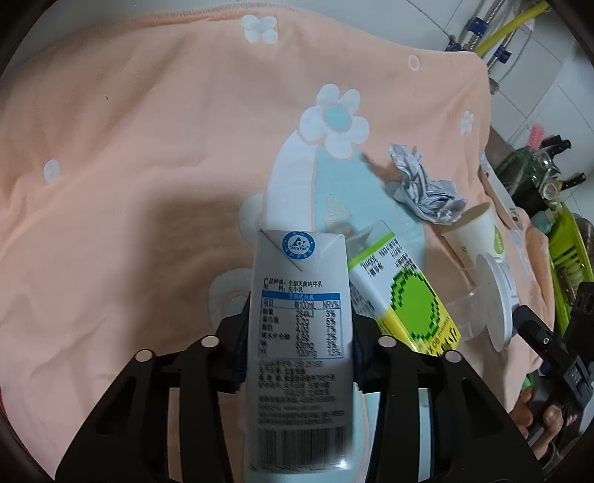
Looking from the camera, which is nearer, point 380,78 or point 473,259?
point 473,259

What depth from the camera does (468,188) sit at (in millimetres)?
313

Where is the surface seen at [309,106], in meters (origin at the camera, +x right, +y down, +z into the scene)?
(0.012, -0.145, 0.217)

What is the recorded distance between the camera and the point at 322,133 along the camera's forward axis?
0.24 m

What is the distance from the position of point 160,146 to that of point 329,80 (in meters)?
0.18

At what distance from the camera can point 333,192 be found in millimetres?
217

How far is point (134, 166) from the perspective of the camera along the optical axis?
0.492 feet

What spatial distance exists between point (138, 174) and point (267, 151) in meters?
0.12

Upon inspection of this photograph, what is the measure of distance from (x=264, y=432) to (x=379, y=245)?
0.398ft

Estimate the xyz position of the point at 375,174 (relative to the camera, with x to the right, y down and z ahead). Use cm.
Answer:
(9.0, -7.7, 25.3)

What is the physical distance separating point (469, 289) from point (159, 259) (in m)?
0.31

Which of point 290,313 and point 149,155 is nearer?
point 290,313

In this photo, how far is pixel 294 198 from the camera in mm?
198

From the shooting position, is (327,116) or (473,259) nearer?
(473,259)

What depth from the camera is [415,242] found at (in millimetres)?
219

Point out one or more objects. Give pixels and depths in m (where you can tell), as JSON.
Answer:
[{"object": "green dish rack", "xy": [568, 260]}, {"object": "peach flowered cloth", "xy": [130, 149], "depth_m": 0.143}, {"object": "white milk carton", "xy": [301, 282], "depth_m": 0.095}]

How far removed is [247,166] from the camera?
197mm

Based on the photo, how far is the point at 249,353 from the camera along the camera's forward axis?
3.07 inches
